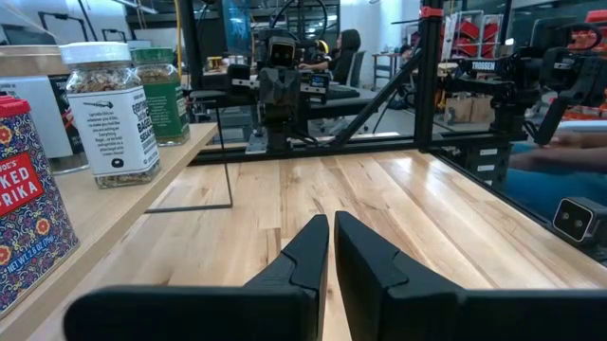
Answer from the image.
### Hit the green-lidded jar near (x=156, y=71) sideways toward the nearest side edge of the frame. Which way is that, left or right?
Left

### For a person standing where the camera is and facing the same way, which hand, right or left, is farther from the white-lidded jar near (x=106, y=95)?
Right

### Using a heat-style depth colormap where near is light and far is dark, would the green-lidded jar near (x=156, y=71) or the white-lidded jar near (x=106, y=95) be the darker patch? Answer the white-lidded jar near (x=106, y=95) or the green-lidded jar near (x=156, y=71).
The green-lidded jar

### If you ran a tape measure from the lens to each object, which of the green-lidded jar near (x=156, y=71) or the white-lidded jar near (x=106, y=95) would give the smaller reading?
The white-lidded jar

